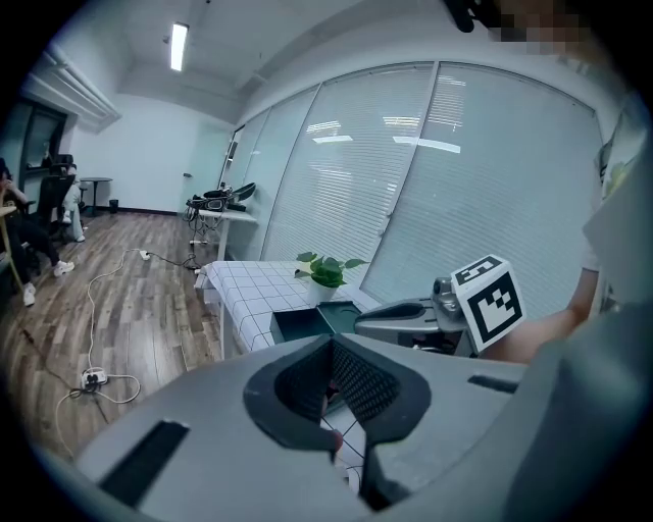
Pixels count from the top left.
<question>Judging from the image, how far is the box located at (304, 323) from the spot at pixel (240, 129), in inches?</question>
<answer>about 167.9 in</answer>
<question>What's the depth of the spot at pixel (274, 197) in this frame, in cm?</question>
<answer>about 140.8 cm</answer>
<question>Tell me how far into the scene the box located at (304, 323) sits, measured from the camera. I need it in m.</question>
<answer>about 0.415 m</answer>
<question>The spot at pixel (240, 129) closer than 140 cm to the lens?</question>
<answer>no</answer>
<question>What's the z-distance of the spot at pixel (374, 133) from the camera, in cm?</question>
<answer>about 77.5 cm</answer>
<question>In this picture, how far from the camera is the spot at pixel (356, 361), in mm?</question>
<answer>about 76 mm</answer>
